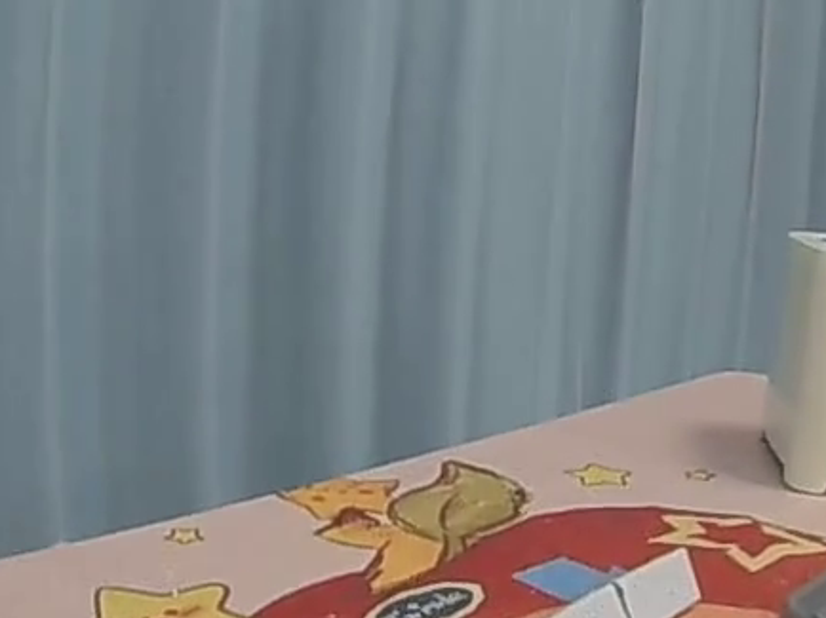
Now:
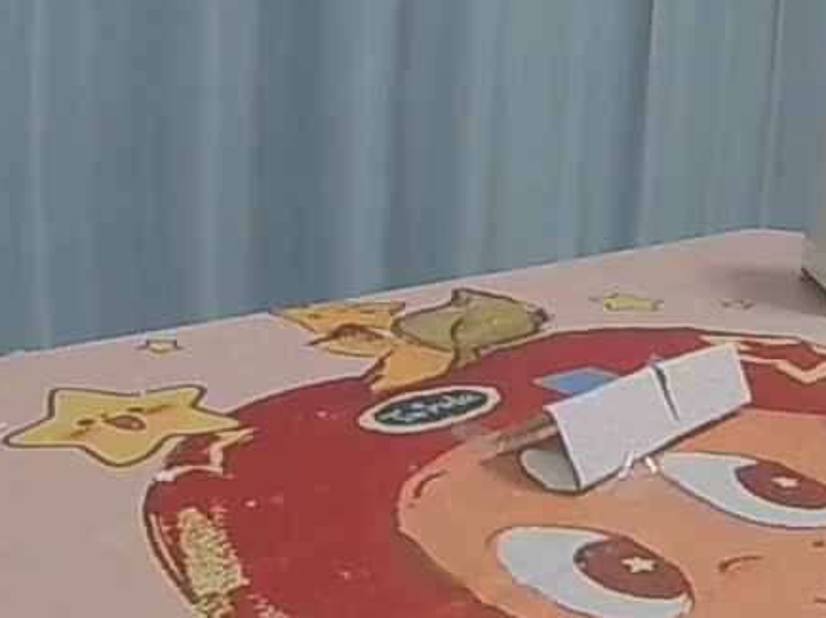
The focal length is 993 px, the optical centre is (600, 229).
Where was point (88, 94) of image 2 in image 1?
[97, 236]
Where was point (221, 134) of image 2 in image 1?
[222, 270]
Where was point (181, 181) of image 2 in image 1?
[184, 315]
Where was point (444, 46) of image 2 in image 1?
[433, 176]
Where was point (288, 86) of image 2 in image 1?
[284, 220]
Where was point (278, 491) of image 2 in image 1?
out of view
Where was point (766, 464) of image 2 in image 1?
out of view
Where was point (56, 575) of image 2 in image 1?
out of view
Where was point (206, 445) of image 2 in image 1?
out of view
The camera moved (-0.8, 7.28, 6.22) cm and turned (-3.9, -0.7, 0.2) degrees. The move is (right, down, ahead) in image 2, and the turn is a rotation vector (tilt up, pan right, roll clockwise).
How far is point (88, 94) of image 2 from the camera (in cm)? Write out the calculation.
Same point in image 1: (97, 236)
Lens distortion: too large to triangulate
Estimated depth ~ 87.5 cm
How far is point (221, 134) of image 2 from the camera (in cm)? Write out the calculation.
Same point in image 1: (222, 270)
Lens distortion: too large to triangulate
Estimated depth ~ 98.8 cm
